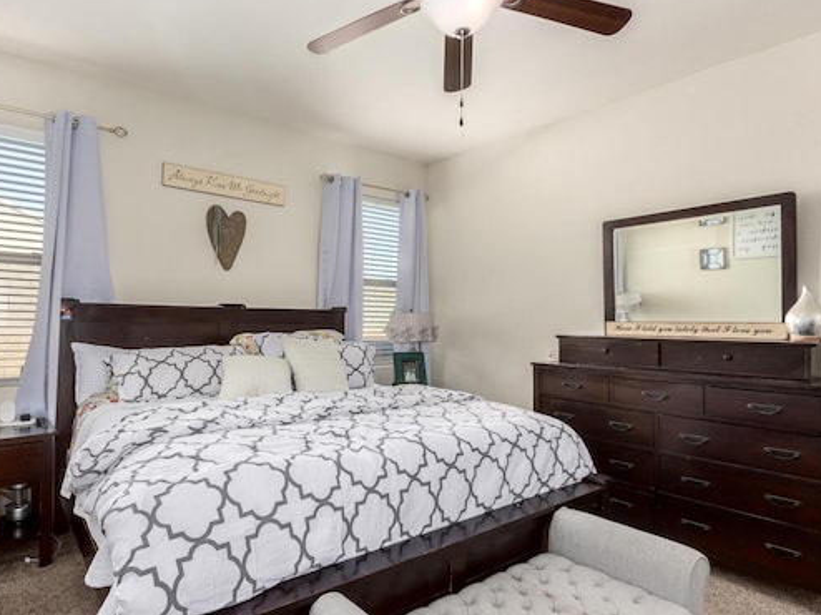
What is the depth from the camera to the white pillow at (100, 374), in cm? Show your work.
Edge pixels: (79, 342), (79, 404)
Physical size across the view: about 32.7 cm
Apparent size = 404 - 342 = 62 px
Focal length: about 520 px
Depth = focal length * physical size / apparent size = 520 * 32.7 / 62 = 274.3 cm
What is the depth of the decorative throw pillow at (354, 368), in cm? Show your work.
Edge pixels: (356, 341), (356, 388)
Physical size across the view: about 29.7 cm
Apparent size = 388 - 341 = 47 px
Depth = focal length * physical size / apparent size = 520 * 29.7 / 47 = 328.6 cm
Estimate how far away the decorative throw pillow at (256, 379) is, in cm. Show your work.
Edge pixels: (221, 378), (292, 378)
Physical size across the view: about 36.8 cm
Apparent size = 292 - 221 = 71 px
Depth = focal length * physical size / apparent size = 520 * 36.8 / 71 = 269.5 cm
